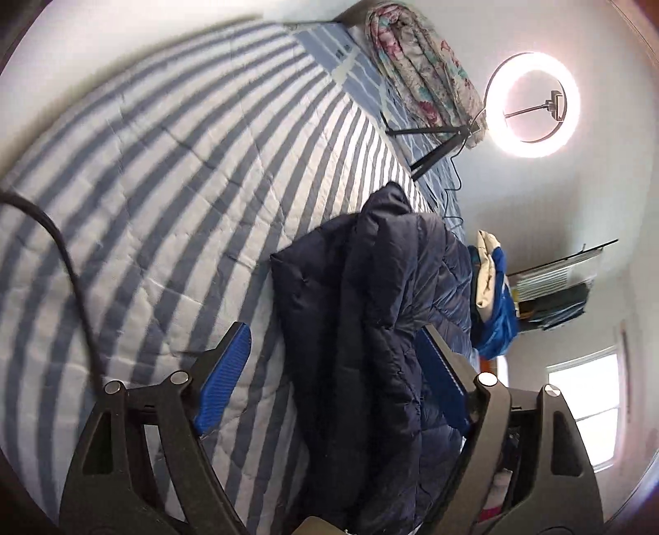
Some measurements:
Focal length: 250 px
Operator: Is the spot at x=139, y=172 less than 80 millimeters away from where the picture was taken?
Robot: no
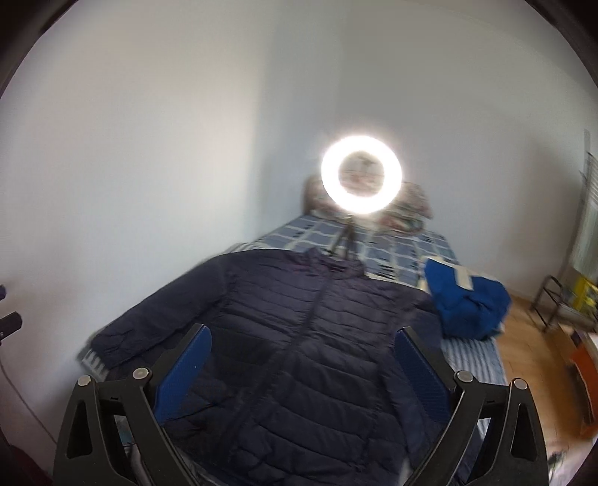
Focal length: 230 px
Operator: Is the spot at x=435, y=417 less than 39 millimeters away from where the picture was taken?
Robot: no
